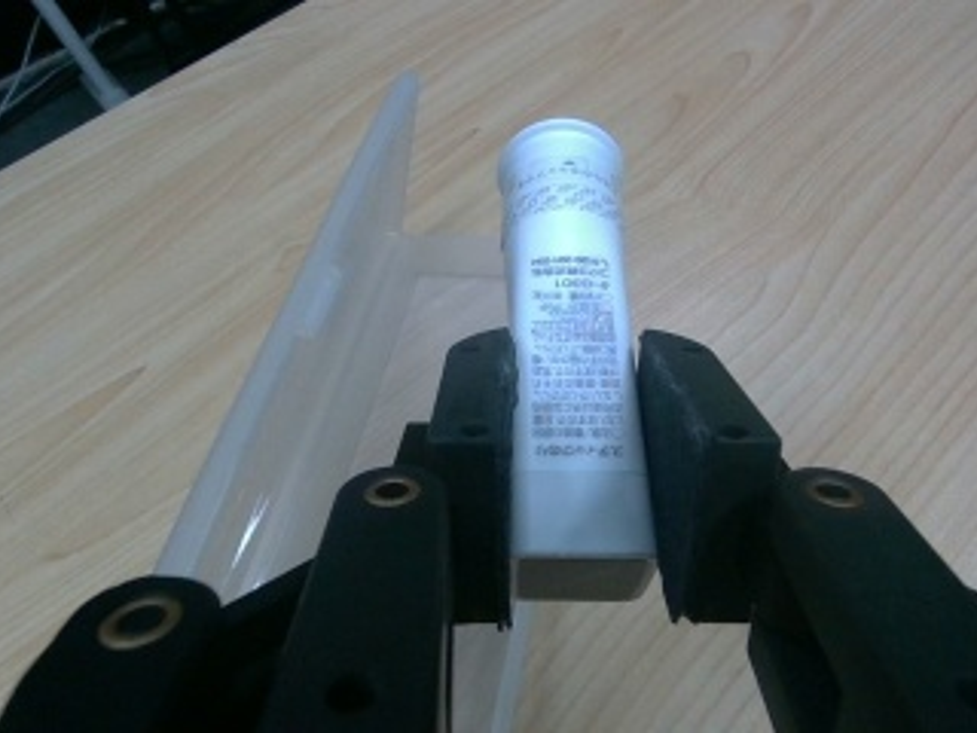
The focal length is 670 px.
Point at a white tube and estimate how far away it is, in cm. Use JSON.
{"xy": [569, 325], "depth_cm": 10.6}
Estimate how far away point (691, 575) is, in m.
0.079
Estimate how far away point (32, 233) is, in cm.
31.2
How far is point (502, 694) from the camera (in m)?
0.171
